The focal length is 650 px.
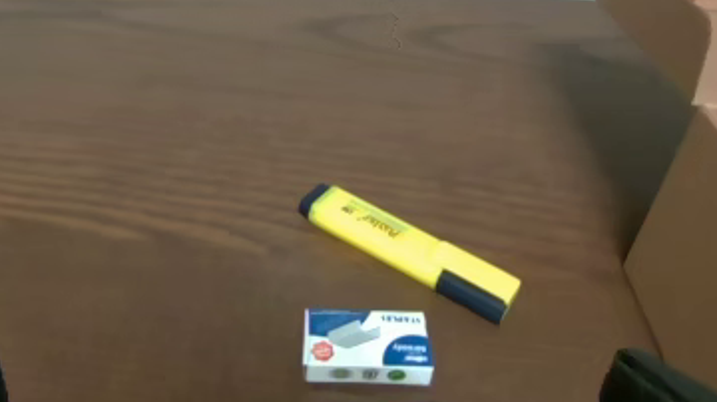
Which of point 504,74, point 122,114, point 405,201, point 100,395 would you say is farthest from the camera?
point 504,74

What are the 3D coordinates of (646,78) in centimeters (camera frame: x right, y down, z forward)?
(21.5, -9.3, 50.1)

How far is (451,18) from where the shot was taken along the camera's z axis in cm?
55.0

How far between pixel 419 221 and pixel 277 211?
77 millimetres

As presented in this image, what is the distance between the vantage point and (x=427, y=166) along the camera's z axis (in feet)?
1.294

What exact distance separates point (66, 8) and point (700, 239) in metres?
0.483

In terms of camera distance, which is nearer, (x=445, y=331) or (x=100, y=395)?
(x=100, y=395)

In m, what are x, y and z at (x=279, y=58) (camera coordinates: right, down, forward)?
(-0.059, -0.107, 0.478)

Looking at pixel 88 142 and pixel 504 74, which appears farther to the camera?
pixel 504 74

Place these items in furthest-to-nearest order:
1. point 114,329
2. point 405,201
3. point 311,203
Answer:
point 405,201 > point 311,203 > point 114,329

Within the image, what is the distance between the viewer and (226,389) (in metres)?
0.271

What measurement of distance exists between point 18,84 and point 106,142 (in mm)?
99

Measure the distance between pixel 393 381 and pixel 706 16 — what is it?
205mm

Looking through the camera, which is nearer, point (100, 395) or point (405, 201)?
point (100, 395)

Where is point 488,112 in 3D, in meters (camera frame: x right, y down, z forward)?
(0.088, -0.061, 0.446)

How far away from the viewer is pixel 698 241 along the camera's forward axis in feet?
0.915

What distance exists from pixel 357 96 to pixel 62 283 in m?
0.232

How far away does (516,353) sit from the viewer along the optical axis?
30.0 centimetres

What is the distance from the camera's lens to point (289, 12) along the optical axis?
1.761ft

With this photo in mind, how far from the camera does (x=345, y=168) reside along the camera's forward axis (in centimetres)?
38.8

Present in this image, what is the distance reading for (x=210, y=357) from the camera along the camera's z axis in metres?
0.281

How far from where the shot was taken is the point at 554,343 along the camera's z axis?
0.306 m

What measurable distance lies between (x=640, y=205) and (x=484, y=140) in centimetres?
9.7
